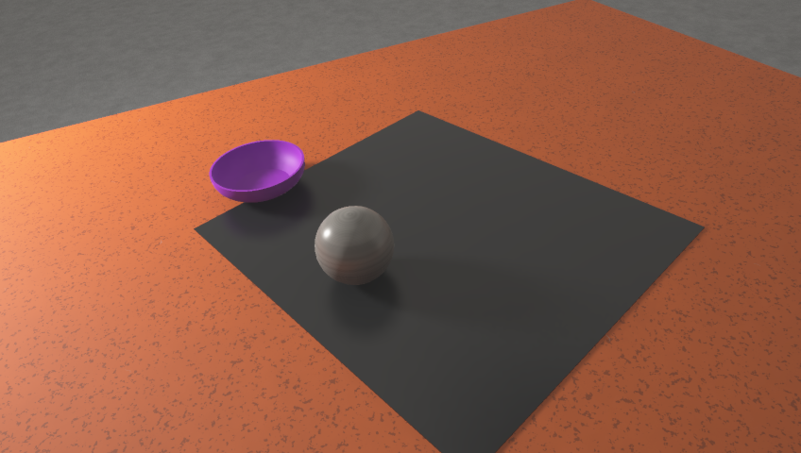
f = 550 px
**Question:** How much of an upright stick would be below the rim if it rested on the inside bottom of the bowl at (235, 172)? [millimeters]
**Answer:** 26

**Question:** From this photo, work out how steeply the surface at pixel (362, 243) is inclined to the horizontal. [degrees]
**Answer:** 51

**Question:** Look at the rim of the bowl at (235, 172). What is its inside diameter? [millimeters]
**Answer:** 96

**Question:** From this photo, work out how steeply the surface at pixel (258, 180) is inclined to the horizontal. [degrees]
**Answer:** 0

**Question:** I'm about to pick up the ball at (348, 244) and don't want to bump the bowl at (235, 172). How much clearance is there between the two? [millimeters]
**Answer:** 102

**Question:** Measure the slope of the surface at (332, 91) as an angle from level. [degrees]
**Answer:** 0

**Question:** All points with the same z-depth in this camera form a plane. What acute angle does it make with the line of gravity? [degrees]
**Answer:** 39

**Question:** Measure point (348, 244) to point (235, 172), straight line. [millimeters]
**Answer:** 245

